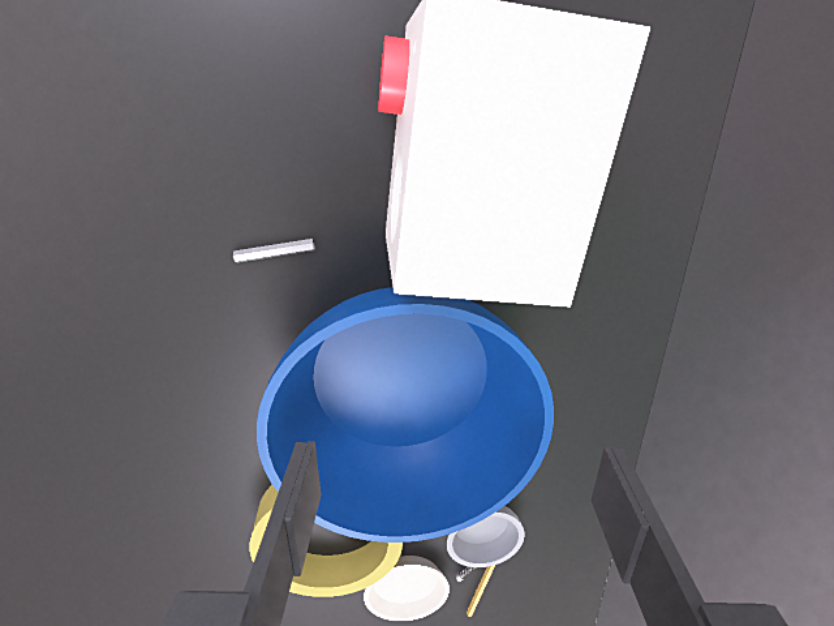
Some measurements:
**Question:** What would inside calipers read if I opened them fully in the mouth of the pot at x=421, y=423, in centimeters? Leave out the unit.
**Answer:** 13.1

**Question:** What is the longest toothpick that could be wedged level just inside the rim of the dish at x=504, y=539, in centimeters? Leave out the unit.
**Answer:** 4.6

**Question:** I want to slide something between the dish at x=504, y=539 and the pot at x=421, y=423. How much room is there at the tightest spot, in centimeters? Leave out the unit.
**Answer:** 4.9

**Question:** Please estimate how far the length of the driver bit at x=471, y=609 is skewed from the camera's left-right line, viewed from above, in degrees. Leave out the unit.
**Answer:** 76

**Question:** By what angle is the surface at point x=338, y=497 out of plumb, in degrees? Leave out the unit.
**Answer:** 9

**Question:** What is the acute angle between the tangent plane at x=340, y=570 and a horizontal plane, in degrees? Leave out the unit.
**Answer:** 90

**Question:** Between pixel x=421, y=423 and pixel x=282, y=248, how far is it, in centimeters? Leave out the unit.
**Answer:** 13.1

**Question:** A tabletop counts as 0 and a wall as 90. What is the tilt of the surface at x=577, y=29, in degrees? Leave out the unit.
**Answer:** 0

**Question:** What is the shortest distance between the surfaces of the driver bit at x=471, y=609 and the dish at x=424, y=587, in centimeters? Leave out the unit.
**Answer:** 2.8

